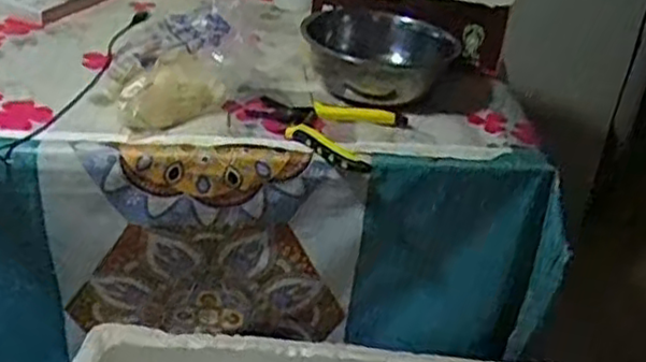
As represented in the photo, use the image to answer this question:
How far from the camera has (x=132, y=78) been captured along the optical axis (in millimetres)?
734

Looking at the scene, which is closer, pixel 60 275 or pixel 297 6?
pixel 60 275

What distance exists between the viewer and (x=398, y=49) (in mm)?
891

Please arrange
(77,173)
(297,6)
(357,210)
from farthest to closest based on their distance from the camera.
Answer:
1. (297,6)
2. (357,210)
3. (77,173)

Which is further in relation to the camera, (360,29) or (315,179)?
(360,29)

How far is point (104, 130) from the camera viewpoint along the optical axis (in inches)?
29.43

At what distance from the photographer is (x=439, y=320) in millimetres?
912

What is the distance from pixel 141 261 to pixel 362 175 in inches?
10.04

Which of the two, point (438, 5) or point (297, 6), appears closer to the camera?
point (438, 5)

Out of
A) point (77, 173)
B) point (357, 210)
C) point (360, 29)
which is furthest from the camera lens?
point (360, 29)

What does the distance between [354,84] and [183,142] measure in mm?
199

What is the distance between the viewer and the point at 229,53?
2.549 ft

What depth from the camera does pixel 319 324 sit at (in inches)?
34.78

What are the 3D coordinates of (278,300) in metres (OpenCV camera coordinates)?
(-0.050, 0.135, 0.851)

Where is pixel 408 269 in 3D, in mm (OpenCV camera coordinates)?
(98, 101, 859)

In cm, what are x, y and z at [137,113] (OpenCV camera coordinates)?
(-18.2, -6.6, 73.6)

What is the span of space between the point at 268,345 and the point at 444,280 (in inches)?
8.50

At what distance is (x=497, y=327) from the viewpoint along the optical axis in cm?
91.8

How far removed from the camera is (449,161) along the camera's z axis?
0.783 metres

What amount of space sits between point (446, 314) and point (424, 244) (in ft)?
0.395

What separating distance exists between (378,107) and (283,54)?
203 millimetres

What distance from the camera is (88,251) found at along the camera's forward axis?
78.3 cm

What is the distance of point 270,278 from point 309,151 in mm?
166
